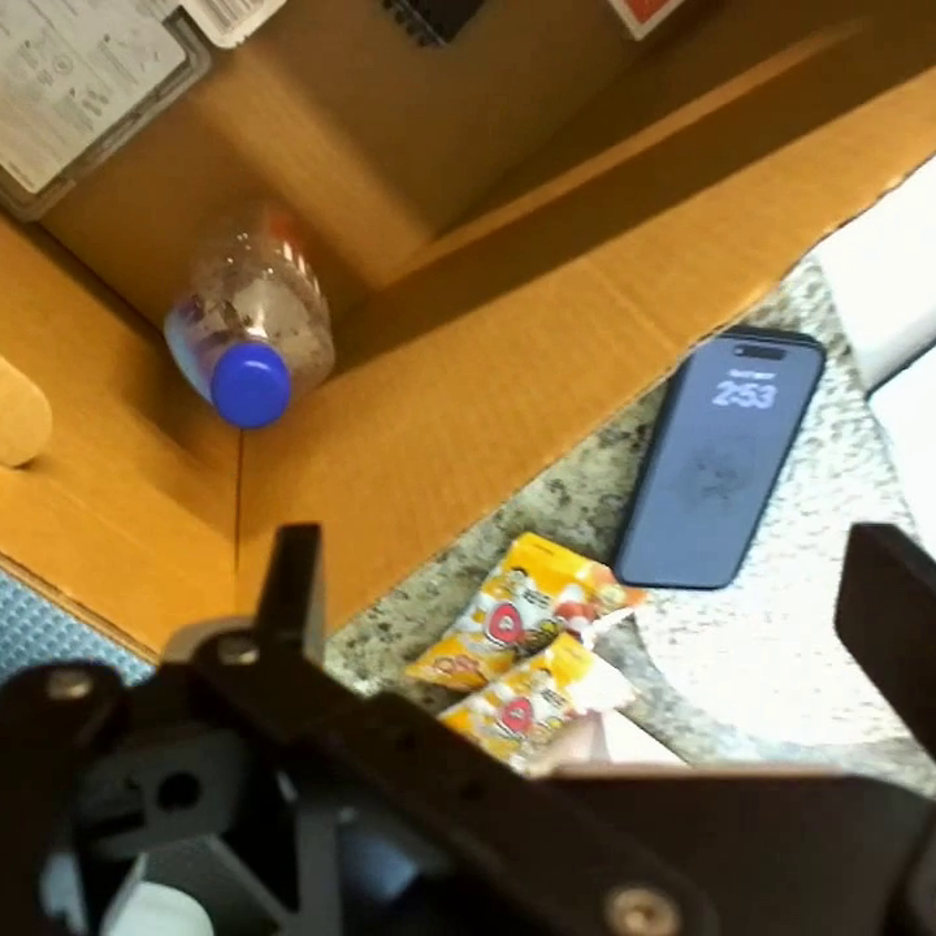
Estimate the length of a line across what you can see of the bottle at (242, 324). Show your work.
Physical span ~ 7.0 cm
Edges: (174, 354), (321, 290)
Span in pixels = sqrt((321 - 174)**2 + (354 - 290)**2) = 160 px
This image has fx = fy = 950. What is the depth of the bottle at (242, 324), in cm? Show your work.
Distance = focal length * physical span / span in pixels = 950 * 7.0 / 160 = 41.6 cm
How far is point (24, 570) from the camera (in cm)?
30.3
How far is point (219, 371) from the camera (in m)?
0.363
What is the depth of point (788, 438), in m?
0.470
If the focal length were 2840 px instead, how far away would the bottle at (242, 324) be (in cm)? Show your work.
Distance = focal length * physical span / span in pixels = 2840 * 7.0 / 160 = 124.2 cm
